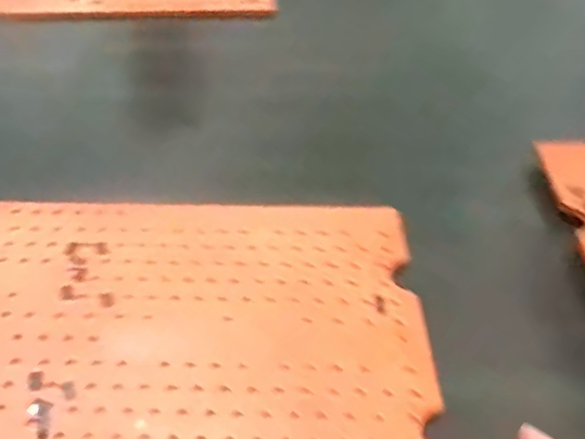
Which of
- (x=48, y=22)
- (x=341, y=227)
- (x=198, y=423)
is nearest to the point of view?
(x=198, y=423)

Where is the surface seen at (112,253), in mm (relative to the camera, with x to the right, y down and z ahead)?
(-153, 29, 501)

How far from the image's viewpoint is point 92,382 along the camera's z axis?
413mm

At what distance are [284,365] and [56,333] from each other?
174mm

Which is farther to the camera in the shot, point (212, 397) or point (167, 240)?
point (167, 240)

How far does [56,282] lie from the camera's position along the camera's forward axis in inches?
18.66

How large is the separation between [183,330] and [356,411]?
13.8cm

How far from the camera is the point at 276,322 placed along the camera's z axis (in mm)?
464

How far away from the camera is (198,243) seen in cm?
51.8

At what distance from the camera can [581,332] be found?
50.5 centimetres

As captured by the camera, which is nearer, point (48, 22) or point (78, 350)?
point (78, 350)

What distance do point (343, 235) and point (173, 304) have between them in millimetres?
162

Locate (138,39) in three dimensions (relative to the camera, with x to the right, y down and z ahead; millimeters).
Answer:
(-198, -229, 774)

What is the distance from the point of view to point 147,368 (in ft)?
1.386

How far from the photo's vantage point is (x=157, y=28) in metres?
0.796

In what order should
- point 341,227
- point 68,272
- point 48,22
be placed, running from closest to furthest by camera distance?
1. point 68,272
2. point 341,227
3. point 48,22

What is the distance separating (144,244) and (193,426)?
0.177 m

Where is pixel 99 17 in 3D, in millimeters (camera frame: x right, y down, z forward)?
(-255, -264, 792)

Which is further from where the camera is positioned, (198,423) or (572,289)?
(572,289)

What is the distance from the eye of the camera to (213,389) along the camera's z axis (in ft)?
1.365

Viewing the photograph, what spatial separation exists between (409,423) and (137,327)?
0.673 feet

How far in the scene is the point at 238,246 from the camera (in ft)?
1.698

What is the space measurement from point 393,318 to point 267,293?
9.8 centimetres
